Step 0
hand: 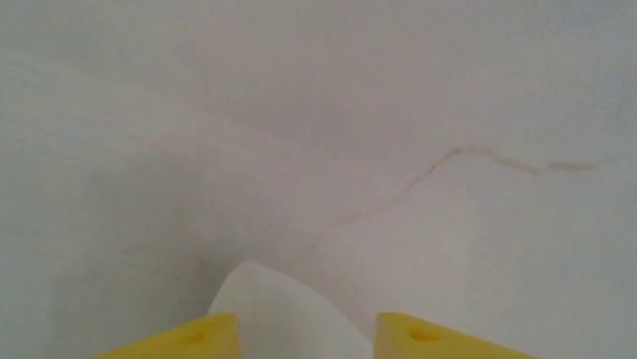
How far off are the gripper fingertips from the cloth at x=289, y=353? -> approximately 45 mm
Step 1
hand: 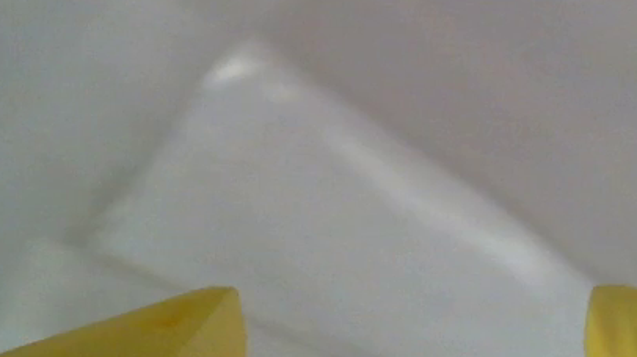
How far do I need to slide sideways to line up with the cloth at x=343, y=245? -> left 22 mm
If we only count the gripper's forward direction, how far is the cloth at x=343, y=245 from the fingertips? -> approximately 83 mm
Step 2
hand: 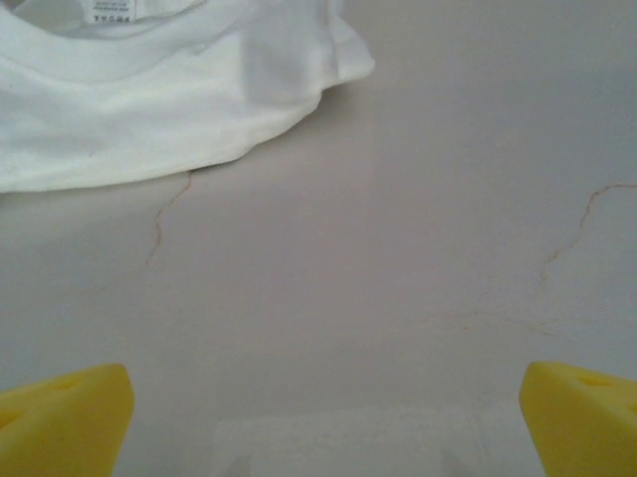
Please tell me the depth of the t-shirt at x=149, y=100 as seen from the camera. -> approximately 210 mm
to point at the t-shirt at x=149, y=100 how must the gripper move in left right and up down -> left 94 mm and up 48 mm
